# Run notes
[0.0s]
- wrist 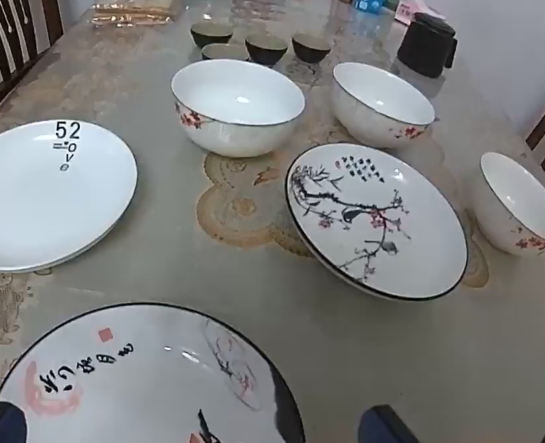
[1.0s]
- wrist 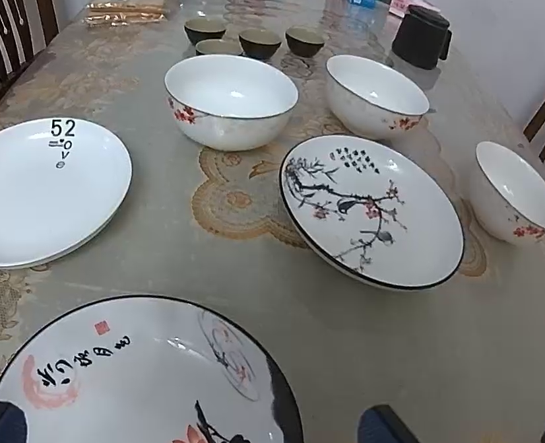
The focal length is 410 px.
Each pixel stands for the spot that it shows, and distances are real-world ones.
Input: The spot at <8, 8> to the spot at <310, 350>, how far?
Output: 1.094 m
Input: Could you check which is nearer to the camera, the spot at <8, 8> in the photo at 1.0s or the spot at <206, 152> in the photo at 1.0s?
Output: The spot at <206, 152> in the photo at 1.0s
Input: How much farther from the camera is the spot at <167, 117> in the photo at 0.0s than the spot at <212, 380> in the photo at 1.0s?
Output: 0.190 m
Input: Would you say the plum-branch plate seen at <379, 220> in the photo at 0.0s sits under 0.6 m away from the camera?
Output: Yes
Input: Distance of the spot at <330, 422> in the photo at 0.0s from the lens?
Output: 0.244 m
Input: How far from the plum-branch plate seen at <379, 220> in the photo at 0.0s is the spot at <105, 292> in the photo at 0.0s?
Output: 0.247 m
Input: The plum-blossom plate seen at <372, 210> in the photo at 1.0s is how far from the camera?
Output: 0.371 m
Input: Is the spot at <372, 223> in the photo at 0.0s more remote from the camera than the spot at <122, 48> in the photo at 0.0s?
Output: No
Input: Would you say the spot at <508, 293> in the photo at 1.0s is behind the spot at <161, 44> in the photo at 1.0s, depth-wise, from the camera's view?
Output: No
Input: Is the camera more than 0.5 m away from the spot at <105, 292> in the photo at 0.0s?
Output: No
